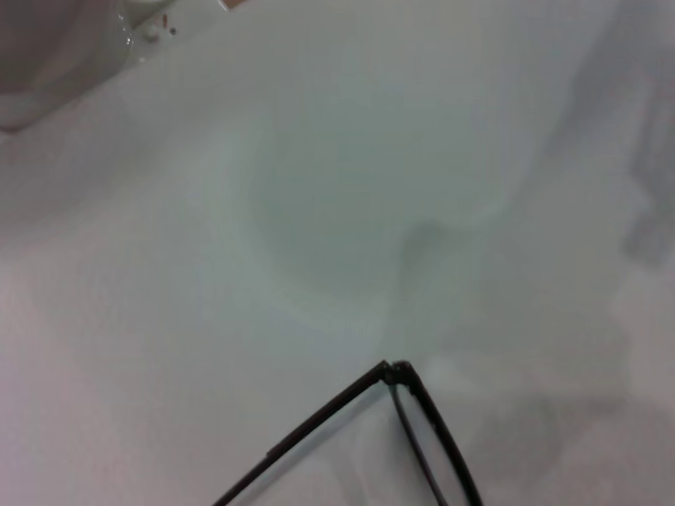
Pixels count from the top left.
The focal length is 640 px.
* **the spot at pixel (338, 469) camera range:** 26.3 centimetres
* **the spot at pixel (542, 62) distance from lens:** 30.9 centimetres
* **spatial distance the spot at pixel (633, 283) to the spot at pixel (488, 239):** 6.2 centimetres
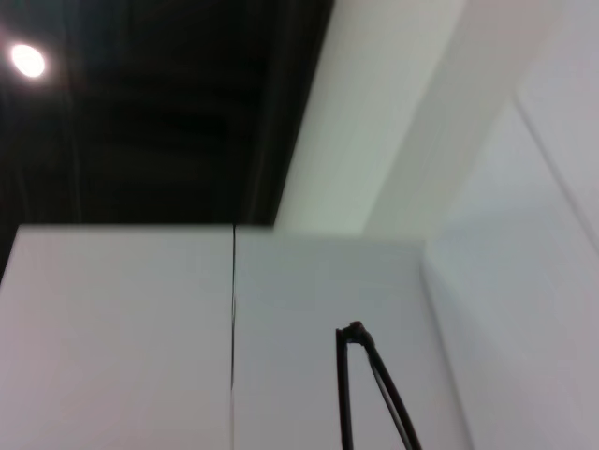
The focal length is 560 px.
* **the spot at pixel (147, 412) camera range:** 76.3 centimetres
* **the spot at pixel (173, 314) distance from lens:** 87.3 centimetres
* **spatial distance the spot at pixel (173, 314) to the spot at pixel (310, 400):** 24.6 centimetres
